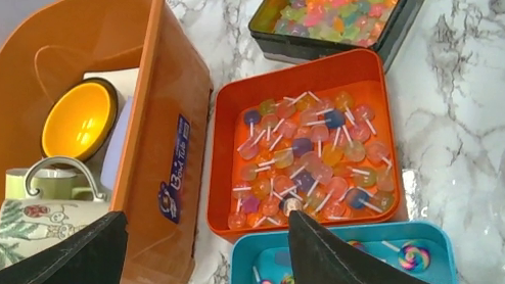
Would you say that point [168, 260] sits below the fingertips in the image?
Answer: yes
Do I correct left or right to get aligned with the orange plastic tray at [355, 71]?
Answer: right
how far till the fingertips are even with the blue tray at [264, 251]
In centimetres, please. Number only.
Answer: 12.3
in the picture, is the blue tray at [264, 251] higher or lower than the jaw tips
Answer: lower
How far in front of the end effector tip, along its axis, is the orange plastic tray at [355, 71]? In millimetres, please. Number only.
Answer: 281
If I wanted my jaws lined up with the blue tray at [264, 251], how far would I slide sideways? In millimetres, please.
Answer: right 52
